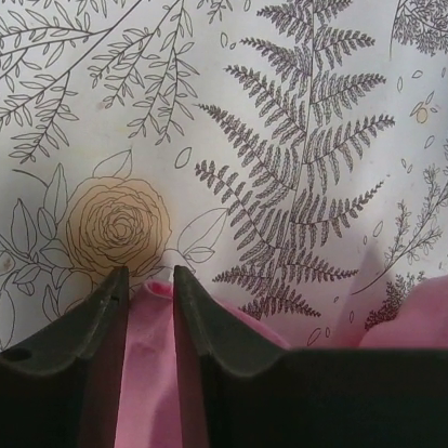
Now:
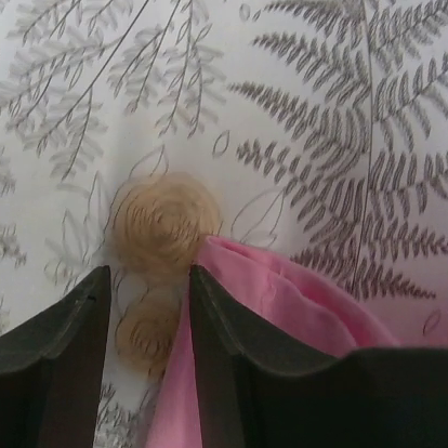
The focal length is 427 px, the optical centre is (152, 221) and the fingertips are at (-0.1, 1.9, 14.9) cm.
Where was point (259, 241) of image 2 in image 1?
[199, 254]
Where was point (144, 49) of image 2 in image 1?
[129, 47]
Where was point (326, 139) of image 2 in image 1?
[267, 171]
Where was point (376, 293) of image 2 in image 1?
[280, 310]
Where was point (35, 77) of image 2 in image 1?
[9, 44]
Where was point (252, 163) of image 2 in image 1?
[206, 182]
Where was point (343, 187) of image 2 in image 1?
[272, 216]
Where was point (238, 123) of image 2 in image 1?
[200, 142]
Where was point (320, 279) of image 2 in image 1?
[243, 294]
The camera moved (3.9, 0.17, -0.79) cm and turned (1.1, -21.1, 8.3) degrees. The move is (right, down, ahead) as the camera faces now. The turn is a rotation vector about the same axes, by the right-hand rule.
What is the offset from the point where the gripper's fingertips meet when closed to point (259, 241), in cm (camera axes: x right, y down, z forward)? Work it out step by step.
Match in image 1: (199, 254)
Lens distortion: small
Corrected for the turn = (199, 254) rotated by (-1.1, 21.1, -8.3) degrees = (379, 246)
Parallax in x = 379 - 259 = 120 px
Pixels from centre = 379 - 152 = 227 px
Depth = (focal length * move right - pixels from centre * move ahead) / parallax = (427 * 3.9 - 227 * (-0.79)) / 120 = (1665.3 - (-179.33)) / 120 = 1844.63 / 120 = 15.4 cm
Right of the camera = (x - centre x) * depth / focal length = (259 - 152) * 15.4 / 427 = 3.9 cm
Down from the camera = (y - centre y) * depth / focal length = (241 - 221) * 15.4 / 427 = 0.7 cm
Offset = (right, down, depth) - fingertips = (3.9, 0.7, 15.4) - (-0.1, 1.9, 14.9) = (4.0, -1.2, 0.5) cm
Between the fingers? maybe
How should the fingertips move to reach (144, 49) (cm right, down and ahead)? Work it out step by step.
Match in image 1: (129, 47)
Lens distortion: small
Corrected for the turn = (129, 47) rotated by (-1.1, 21.1, -8.3) degrees = (264, 44)
Parallax in x = 264 - 144 = 120 px
Pixels from centre = 264 - 152 = 112 px
Depth = (focal length * move right - pixels from centre * move ahead) / parallax = (427 * 3.9 - 112 * (-0.79)) / 120 = (1665.3 - (-88.48)) / 120 = 1753.78 / 120 = 14.6 cm
Right of the camera = (x - centre x) * depth / focal length = (144 - 152) * 14.6 / 427 = -0.3 cm
Down from the camera = (y - centre y) * depth / focal length = (49 - 221) * 14.6 / 427 = -5.9 cm
Offset = (right, down, depth) - fingertips = (-0.3, -5.9, 14.6) - (-0.1, 1.9, 14.9) = (-0.2, -7.8, -0.3) cm
Between the fingers? no
